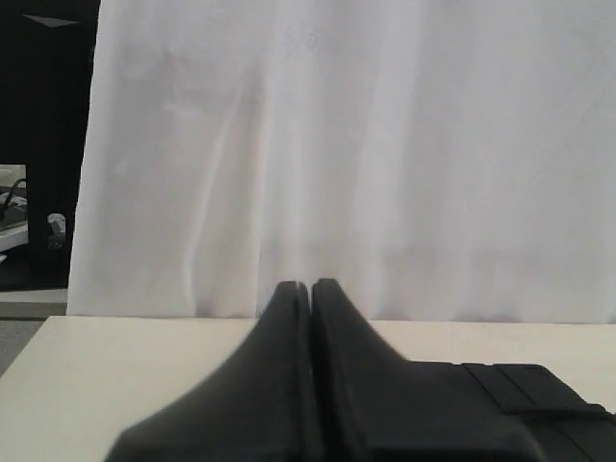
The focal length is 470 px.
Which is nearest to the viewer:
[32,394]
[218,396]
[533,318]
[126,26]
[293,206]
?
[218,396]

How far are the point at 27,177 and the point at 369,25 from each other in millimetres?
558

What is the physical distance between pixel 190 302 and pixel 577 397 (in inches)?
19.06

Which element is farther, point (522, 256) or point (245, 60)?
point (522, 256)

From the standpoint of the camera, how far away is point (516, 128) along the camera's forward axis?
0.72m

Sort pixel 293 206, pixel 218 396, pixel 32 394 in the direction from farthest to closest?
pixel 293 206 → pixel 32 394 → pixel 218 396

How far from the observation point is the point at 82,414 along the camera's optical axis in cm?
46.9

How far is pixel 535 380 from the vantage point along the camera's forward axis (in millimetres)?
500

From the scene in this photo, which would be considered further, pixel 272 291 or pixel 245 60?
pixel 272 291

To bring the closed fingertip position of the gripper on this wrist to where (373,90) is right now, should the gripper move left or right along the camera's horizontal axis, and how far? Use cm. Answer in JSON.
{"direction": "right", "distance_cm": 9.4}

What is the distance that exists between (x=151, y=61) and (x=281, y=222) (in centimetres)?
27.4

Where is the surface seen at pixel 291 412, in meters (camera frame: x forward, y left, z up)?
(0.061, 0.002, -0.026)

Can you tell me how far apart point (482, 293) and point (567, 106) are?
31.6 centimetres

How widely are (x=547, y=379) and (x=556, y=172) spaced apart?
367 millimetres

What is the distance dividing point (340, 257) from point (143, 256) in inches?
11.12

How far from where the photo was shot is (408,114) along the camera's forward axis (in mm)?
685

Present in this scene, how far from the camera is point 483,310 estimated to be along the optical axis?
2.588 feet

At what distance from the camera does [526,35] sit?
687mm

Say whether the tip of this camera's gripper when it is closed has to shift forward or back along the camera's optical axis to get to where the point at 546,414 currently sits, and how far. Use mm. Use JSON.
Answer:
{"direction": "forward", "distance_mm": 321}

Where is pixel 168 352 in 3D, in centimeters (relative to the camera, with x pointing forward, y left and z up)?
(59.0, 17.0, -17.7)

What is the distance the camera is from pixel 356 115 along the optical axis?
2.207 feet

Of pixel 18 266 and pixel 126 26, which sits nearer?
pixel 126 26

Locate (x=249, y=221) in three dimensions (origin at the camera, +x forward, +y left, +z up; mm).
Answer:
(661, 79, -17)

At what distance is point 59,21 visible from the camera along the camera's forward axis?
0.68 m

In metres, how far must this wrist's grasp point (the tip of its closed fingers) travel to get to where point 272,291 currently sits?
0.61

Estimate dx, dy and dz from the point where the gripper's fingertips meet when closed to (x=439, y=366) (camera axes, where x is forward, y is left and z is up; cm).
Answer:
(39.6, -14.2, -13.8)

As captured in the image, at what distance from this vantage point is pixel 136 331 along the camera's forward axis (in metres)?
0.63
